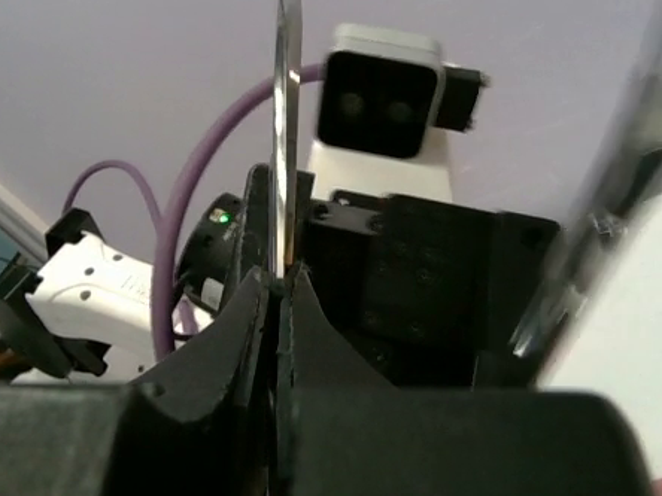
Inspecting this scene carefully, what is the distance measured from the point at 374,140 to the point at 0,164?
0.808 m

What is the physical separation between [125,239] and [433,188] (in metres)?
0.786

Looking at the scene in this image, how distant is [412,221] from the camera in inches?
8.17

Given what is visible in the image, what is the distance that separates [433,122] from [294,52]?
0.192 ft

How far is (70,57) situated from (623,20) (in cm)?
65.8

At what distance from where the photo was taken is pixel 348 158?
0.757 ft

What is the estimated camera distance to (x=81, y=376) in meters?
0.473

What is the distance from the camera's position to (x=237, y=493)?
0.065m

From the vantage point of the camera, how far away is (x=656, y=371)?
53.4 cm

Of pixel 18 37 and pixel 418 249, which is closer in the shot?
pixel 418 249

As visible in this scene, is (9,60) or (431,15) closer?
(431,15)

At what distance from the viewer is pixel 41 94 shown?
30.19 inches

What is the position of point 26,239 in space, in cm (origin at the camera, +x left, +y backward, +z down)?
(47.6, -88.7, -1.4)

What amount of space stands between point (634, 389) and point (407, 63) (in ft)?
1.490

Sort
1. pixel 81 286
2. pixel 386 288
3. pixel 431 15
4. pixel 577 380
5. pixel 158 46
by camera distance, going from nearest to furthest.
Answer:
pixel 386 288 < pixel 81 286 < pixel 577 380 < pixel 431 15 < pixel 158 46

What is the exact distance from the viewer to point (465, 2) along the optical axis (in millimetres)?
626

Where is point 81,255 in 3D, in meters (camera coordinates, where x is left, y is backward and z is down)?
(0.182, -0.419, 0.005)

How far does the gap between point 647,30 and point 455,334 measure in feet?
1.873

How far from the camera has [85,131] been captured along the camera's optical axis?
31.07 inches

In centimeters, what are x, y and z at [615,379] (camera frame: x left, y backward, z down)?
(-26.3, -55.6, 12.1)

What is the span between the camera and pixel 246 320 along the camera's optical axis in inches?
4.10

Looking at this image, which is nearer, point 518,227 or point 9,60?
point 518,227

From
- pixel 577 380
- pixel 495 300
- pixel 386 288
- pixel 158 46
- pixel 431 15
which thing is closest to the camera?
pixel 495 300
